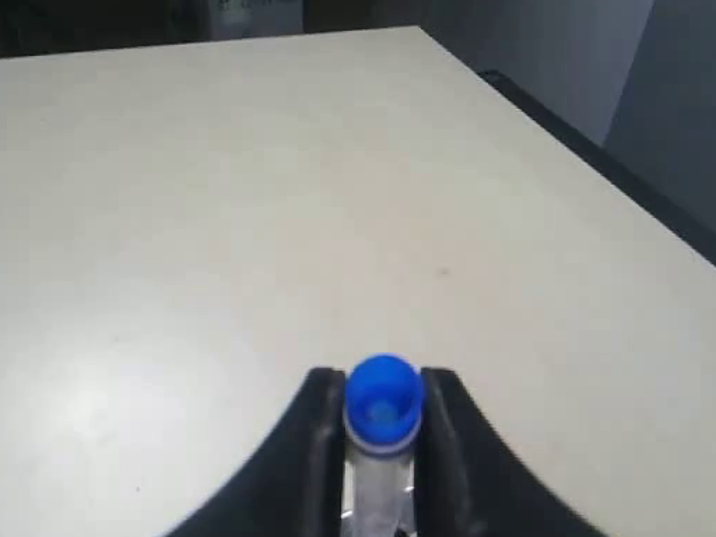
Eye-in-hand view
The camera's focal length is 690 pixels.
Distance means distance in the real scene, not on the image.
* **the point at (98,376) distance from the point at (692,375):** 34.2 centimeters.
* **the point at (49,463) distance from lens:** 34.0 centimeters.
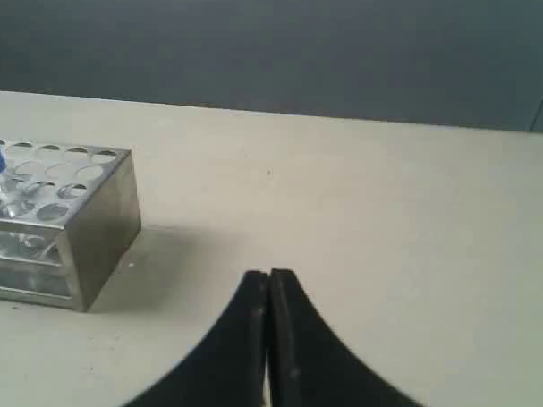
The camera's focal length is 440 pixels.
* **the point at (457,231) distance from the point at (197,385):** 43.0 centimeters.
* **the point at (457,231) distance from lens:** 44.9 centimeters.
